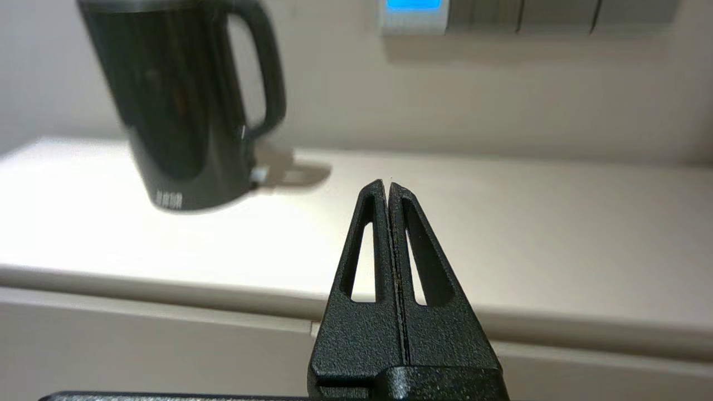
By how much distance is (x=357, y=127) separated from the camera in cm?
55.7

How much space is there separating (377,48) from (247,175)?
0.24m

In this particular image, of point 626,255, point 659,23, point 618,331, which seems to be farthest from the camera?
point 659,23

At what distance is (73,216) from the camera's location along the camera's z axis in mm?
432

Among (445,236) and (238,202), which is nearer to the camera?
(445,236)

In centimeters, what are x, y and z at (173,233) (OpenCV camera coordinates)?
(-20.5, 3.1, 40.2)

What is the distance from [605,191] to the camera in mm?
443

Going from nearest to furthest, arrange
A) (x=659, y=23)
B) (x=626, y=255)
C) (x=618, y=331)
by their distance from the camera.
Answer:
(x=618, y=331) < (x=626, y=255) < (x=659, y=23)

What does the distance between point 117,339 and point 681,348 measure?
21.33 inches

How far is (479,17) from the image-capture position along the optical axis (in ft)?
1.43

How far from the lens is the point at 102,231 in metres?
0.41

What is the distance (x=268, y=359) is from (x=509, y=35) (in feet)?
1.56

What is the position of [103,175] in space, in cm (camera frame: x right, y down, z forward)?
(-36.0, -4.3, 50.9)

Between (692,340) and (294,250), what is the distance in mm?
356

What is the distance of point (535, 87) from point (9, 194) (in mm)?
718

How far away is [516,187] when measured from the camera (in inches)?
17.97

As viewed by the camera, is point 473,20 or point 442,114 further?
point 442,114

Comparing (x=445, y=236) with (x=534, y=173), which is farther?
(x=534, y=173)

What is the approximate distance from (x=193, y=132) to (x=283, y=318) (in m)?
0.21

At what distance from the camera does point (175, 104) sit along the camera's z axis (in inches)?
14.19

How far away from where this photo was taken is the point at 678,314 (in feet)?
0.98

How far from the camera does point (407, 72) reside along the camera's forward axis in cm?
50.0

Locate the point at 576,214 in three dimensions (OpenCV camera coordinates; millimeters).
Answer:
(251, 10, 411)
